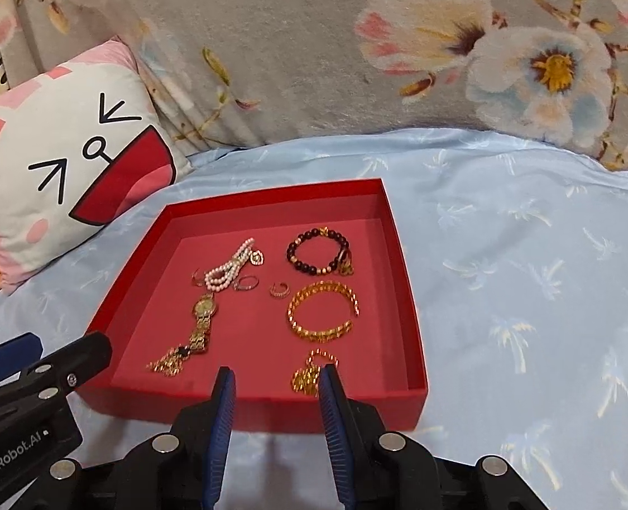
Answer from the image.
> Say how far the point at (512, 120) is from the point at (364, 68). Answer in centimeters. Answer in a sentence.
The actual distance between the point at (512, 120) and the point at (364, 68) is close to 21.8 centimeters.
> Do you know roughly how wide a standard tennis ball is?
A standard tennis ball is about 6.7 centimeters across.
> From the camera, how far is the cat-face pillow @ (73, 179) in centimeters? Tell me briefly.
The cat-face pillow @ (73, 179) is at a depth of 39.8 centimeters.
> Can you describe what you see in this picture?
I see an open red box holding several pieces of jewelry on a light blue patterned sheet, with a cartoon-face pillow and a floral fabric behind it and my dark gripper fingers in front.
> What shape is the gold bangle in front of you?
The gold bangle is round, like a ring.
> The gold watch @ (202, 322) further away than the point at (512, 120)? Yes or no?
No.
